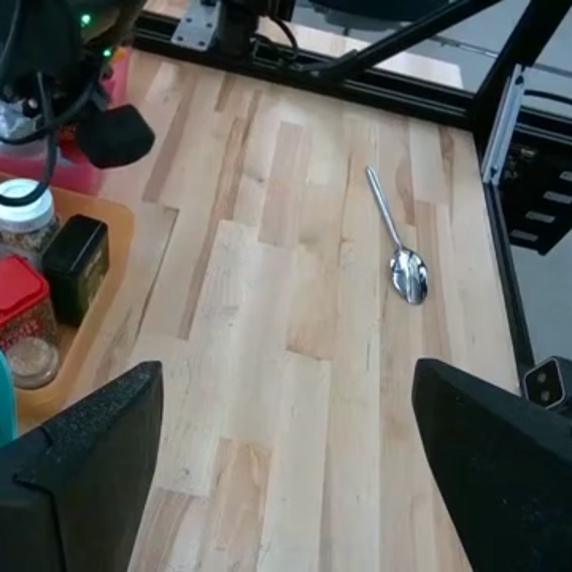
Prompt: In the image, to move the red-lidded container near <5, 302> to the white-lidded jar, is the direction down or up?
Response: Up.

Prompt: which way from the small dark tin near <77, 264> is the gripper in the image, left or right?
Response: Right.

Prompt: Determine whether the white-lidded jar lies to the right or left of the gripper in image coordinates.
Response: Left.

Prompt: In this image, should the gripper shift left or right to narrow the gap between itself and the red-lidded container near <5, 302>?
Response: Left.

